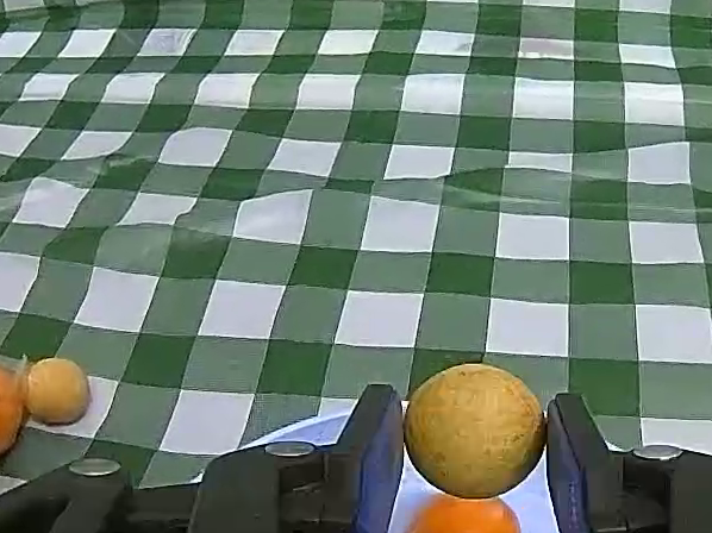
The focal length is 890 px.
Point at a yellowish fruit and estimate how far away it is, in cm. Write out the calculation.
Position in the image: (473, 422)
Endpoints: (474, 363), (474, 499)
Apparent span = 499 - 363 = 136 px
Actual span ≈ 2.2 cm
Depth = focal length × actual span / apparent span = 890 × 2.2 / 136 = 14.4 cm
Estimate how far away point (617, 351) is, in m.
0.358
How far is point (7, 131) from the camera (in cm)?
48.0
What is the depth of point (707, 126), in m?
0.479
